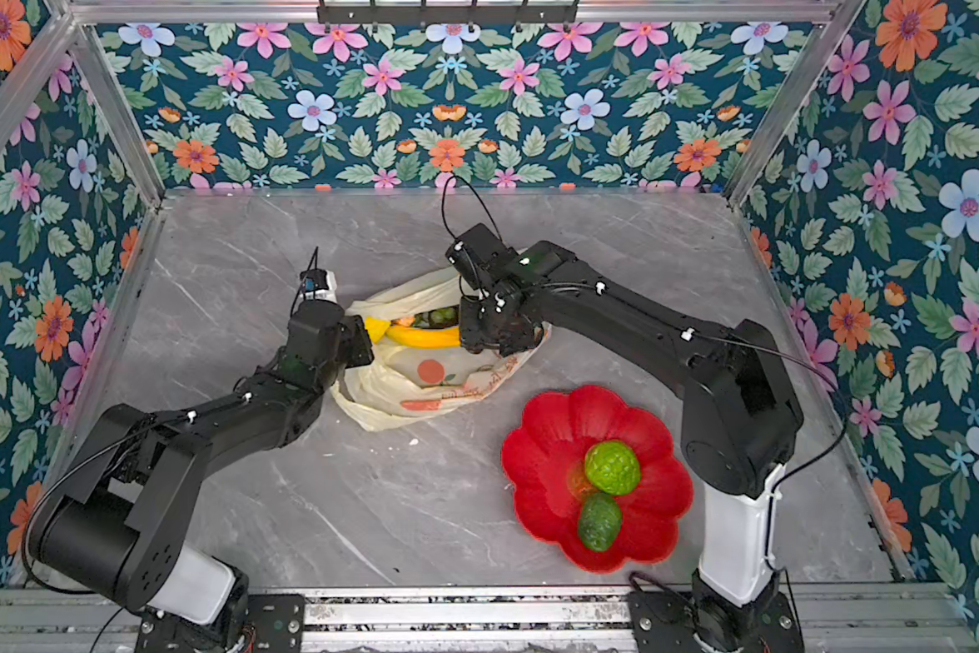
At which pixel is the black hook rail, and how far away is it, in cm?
(527, 12), 93.5 cm
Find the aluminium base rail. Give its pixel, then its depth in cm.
(550, 633), 75.3 cm
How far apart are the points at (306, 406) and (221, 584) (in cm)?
19.7
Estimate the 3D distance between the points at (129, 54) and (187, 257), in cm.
36.5
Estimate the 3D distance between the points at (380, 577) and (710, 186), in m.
0.977
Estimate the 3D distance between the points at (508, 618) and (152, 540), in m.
0.516
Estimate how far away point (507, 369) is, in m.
0.898
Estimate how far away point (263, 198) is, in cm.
123.2
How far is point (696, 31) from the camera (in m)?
0.999
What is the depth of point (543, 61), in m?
1.051
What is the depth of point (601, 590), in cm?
78.4
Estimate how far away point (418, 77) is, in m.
1.066
